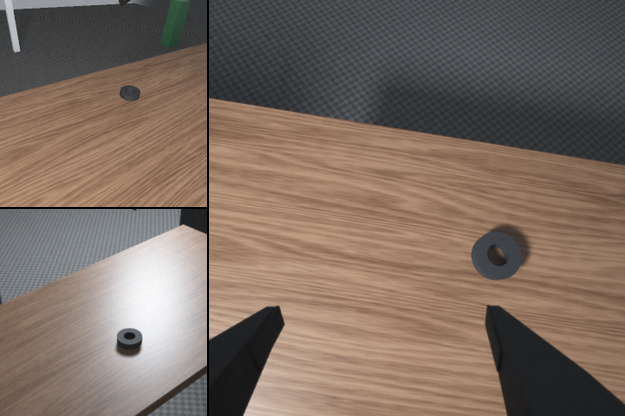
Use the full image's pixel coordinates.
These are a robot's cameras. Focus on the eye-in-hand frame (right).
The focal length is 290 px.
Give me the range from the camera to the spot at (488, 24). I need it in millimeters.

Estimated at 1530mm.

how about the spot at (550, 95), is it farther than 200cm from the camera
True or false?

false

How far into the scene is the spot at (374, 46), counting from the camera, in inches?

Roughly 55.8in.

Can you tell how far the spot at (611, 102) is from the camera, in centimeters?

I'd say 142.1cm.

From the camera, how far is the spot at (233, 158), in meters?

Looks like 0.449m.

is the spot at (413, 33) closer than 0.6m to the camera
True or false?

false

